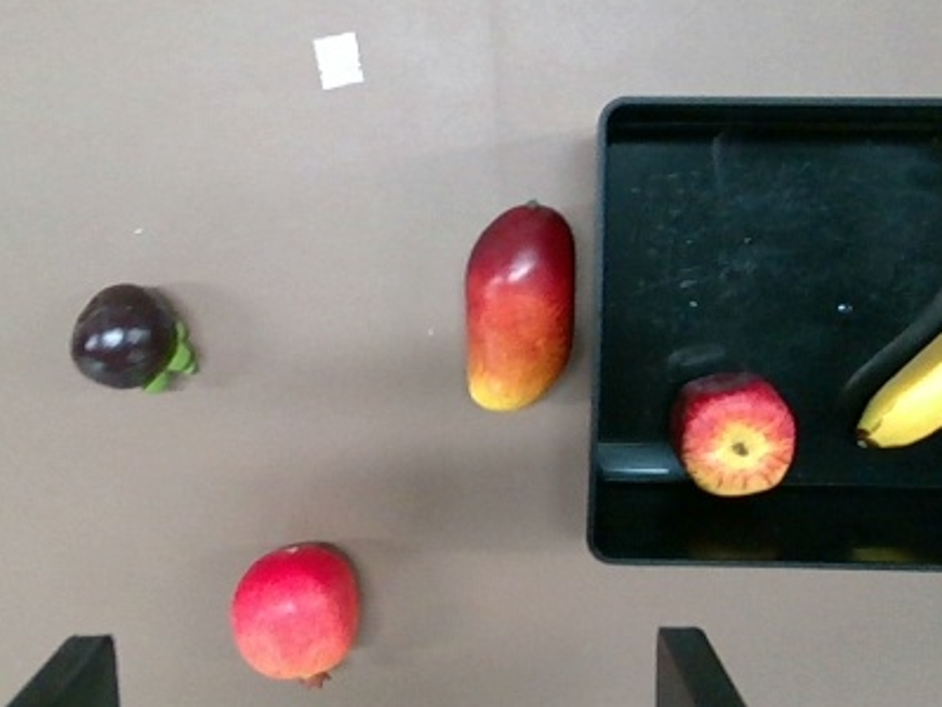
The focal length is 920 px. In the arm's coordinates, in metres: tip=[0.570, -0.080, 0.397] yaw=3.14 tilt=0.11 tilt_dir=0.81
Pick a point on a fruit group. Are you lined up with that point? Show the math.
Fruit group: pixel (519, 283)
Where the gripper would land: (478, 313)
Error right in the picture ≈ 0.023 m
Error up in the picture ≈ 0.017 m
Picture right, in the arm's axes = (cos(yaw), sin(yaw)) = (cos(3.14), sin(3.14)) = (-1.000, 0.002)
Picture up, in the arm's axes = (-sin(yaw), cos(yaw)) = (-0.002, -1.000)
Move = error right · picture right + error up · picture up = 0.023 · (-1.000, 0.002) + 0.017 · (-0.002, -1.000) = (-0.023, -0.017) m
New position = tip + move = (0.570, -0.080) + (-0.023, -0.017) = (0.547, -0.097) m
Length of the move = √((-0.023)² + (-0.017)²) = 0.029 m
Lined up (within 0.02 m)? 0.029 ≥ 0.02, so no
